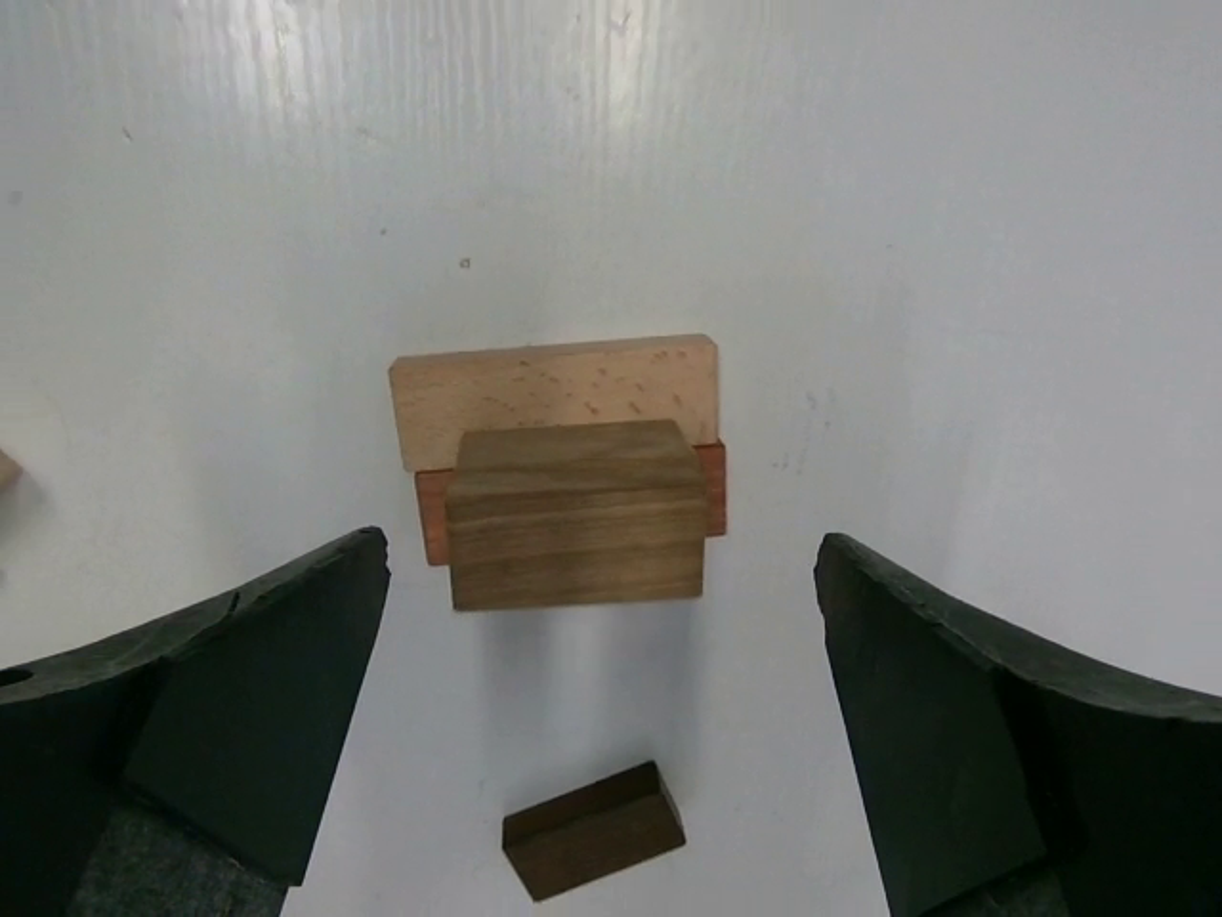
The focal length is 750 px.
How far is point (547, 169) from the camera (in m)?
0.199
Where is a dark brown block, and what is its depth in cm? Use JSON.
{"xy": [617, 822], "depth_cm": 26.0}
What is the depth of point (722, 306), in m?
0.217
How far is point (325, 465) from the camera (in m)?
0.220
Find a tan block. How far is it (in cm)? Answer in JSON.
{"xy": [587, 514], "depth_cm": 16.4}
